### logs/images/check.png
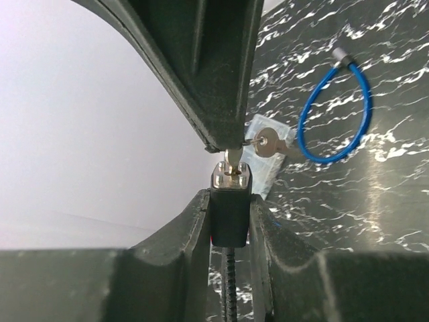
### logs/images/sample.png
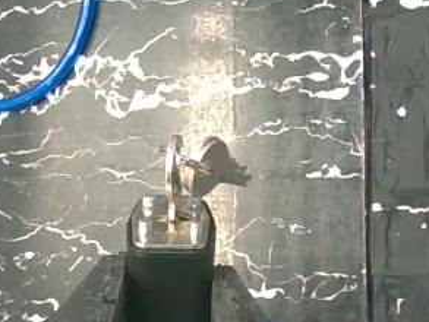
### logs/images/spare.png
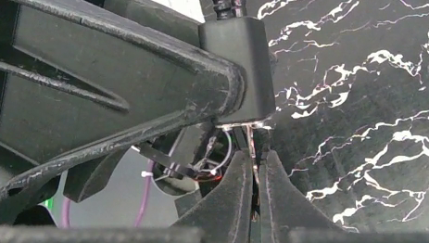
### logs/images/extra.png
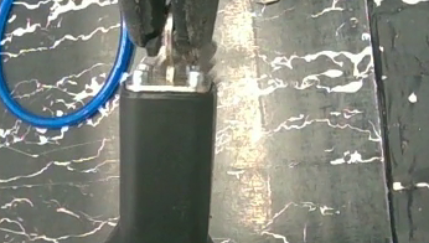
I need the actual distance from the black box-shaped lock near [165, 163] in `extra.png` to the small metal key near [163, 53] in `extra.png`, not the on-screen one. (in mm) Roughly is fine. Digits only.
21
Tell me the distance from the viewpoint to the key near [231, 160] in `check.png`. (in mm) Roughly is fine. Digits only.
131
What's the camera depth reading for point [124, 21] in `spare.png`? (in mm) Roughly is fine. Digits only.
120
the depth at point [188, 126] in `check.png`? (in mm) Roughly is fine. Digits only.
884
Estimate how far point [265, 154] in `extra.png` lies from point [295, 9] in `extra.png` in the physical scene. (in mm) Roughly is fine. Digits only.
139
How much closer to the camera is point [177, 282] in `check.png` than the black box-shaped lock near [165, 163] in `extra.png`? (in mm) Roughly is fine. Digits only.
32
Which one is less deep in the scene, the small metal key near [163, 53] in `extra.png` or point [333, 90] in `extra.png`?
small metal key near [163, 53] in `extra.png`
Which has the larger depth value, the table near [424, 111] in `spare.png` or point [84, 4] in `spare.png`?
table near [424, 111] in `spare.png`
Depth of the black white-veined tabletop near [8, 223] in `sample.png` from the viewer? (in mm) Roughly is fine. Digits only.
550
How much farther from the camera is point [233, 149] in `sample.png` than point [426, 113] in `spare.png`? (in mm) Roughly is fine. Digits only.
73
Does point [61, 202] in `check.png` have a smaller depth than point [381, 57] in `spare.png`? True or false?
false
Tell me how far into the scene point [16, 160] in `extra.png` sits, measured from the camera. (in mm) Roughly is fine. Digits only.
573
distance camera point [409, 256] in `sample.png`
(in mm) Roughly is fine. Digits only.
490
